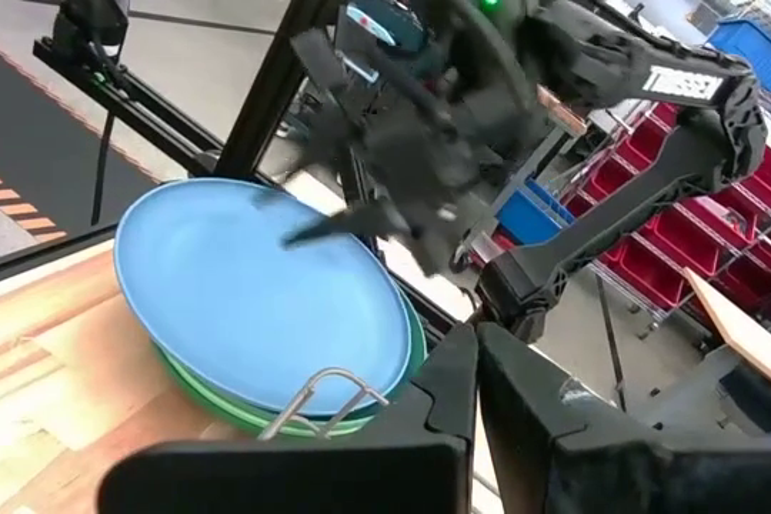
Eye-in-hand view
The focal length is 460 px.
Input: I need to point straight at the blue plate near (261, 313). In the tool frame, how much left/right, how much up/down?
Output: 0.157 metres left, 0.135 metres down
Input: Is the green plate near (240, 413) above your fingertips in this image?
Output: No
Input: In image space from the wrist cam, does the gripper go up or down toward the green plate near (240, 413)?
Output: Down
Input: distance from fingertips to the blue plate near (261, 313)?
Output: 0.343 metres
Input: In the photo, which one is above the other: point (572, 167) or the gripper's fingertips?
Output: Point (572, 167)
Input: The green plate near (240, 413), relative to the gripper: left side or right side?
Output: Left
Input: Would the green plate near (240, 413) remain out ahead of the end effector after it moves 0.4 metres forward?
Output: No
